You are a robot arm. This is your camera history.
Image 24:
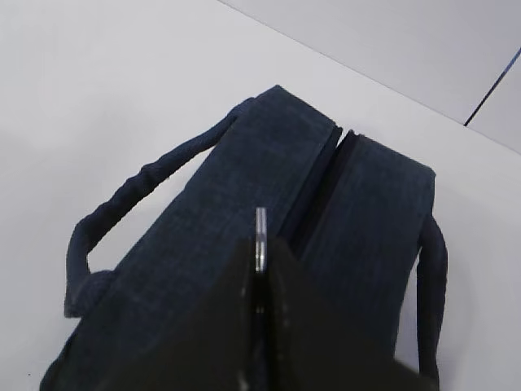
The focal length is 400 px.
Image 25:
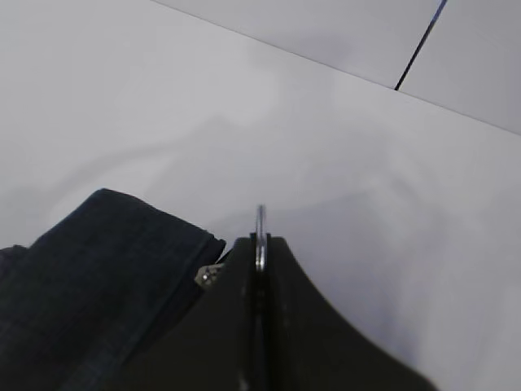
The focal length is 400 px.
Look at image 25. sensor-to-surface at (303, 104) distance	16 inches
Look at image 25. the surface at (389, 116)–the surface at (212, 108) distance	7 inches
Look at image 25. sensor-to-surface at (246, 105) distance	15 inches
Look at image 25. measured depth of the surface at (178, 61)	16 inches
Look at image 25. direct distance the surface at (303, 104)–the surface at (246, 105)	2 inches
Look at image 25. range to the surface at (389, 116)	16 inches
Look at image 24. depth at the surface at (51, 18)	21 inches
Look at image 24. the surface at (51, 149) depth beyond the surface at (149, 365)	14 inches
